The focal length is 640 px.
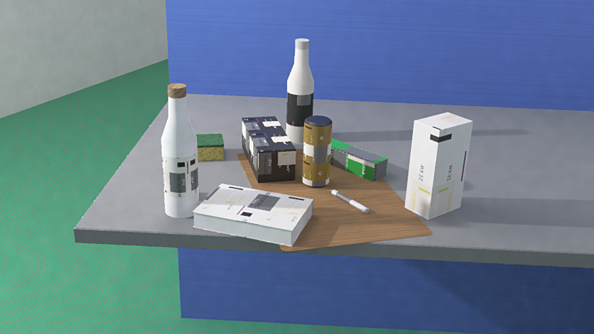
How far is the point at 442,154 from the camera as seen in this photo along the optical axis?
1105 millimetres

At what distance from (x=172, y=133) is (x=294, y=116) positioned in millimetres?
432

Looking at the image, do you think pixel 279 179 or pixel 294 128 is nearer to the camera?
pixel 279 179

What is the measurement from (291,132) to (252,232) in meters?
0.450

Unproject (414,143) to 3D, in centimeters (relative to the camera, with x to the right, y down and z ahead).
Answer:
(20.7, -4.1, 113.1)

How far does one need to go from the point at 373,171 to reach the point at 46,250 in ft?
5.387

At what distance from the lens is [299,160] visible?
1.379 meters

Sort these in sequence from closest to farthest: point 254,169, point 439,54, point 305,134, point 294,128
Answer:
1. point 305,134
2. point 254,169
3. point 294,128
4. point 439,54

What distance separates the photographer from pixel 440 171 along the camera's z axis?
1119 mm

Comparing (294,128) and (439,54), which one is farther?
(439,54)

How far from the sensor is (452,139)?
3.635ft

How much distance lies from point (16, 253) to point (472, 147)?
1778mm

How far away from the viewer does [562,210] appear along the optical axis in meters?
1.200

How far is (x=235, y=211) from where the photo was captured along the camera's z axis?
1.091 meters

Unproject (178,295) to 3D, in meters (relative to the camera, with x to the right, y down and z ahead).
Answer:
(-0.407, 0.441, 2.210)

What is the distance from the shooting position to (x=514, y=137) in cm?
155.0

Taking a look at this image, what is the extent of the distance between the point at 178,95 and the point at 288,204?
26.4cm

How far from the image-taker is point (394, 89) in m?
1.758

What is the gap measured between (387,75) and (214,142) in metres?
0.603

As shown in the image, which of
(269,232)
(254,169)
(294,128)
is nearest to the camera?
(269,232)

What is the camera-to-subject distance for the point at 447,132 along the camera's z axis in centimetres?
109.3

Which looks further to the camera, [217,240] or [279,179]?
[279,179]

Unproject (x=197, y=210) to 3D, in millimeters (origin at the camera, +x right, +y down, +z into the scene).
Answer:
(-168, 74, 1088)
